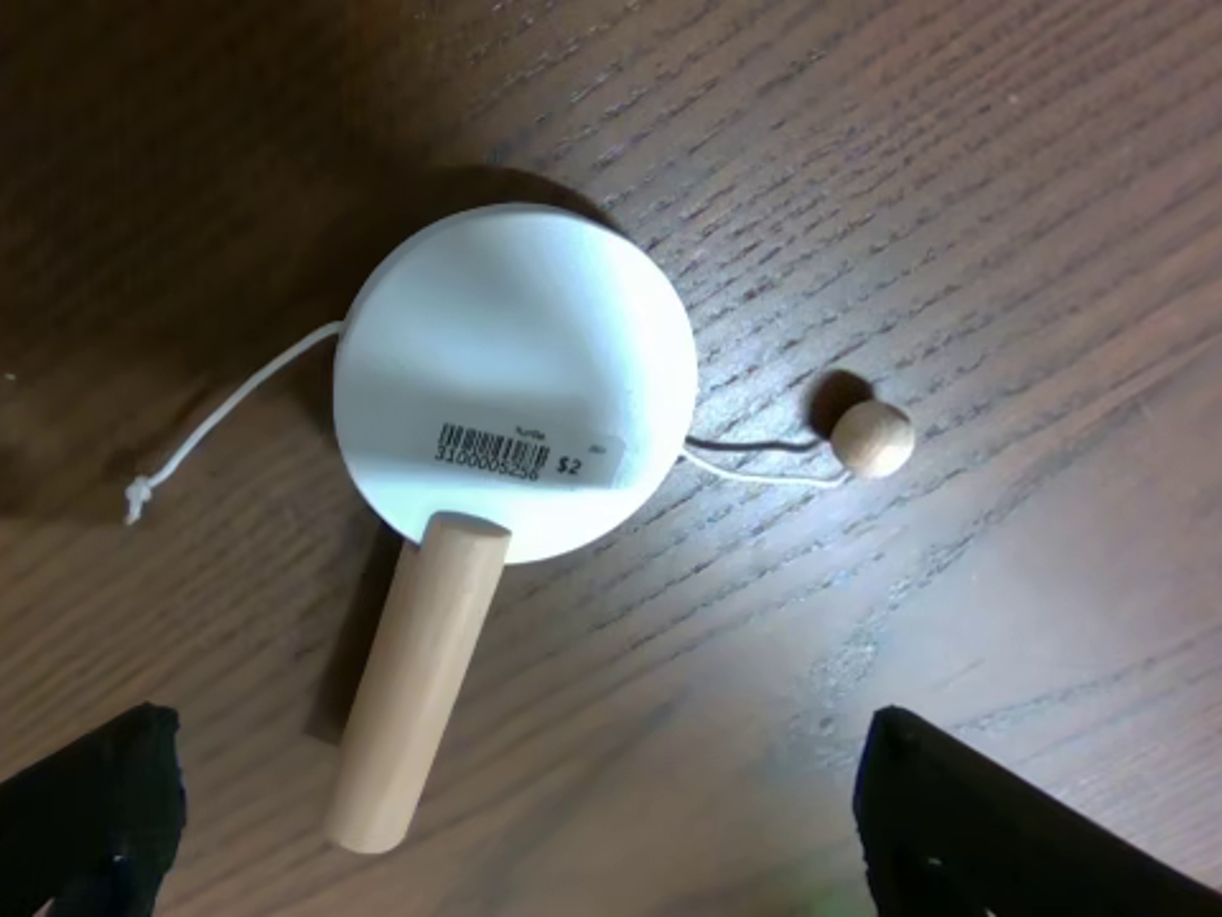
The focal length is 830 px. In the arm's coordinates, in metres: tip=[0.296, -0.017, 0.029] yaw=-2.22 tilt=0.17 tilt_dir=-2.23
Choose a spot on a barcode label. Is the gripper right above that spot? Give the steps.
Barcode label: at (469, 447)
Where the gripper would land: (470, 618)
Offset right in the picture ≈ 0.001 m
Offset up in the picture ≈ 0.026 m
Picture right, in the arm's axes = (cos(yaw), sin(yaw)) = (cos(-2.22), sin(-2.22)) = (-0.605, -0.797)
Picture up, in the arm's axes = (-sin(yaw), cos(yaw)) = (0.797, -0.605)
Move = offset right × picture right + offset up × picture up = 0.001 × (-0.605, -0.797) + 0.026 × (0.797, -0.605) = (0.020, -0.017) m
Goal = tip + move = (0.296, -0.017) + (0.020, -0.017) = (0.316, -0.034) m
Length of the move = √(0.020² + (-0.017)²) = 0.026 m
Lined up (within 0.02 m)? 0.026 ≥ 0.02, so no
